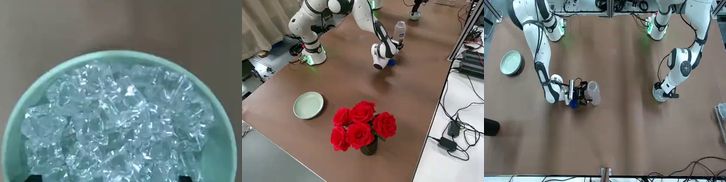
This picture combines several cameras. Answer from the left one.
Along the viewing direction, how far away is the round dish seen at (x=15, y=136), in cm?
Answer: That's 13.5 centimeters.
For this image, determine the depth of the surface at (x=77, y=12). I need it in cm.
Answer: The surface at (x=77, y=12) sits about 16.8 centimeters away.
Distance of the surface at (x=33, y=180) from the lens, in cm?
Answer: Maybe 12.8 centimeters.
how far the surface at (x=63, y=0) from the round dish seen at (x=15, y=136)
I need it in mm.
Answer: Roughly 97 millimeters.
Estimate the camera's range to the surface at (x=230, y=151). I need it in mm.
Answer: About 129 millimeters.
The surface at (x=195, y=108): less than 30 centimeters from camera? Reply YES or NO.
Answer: YES
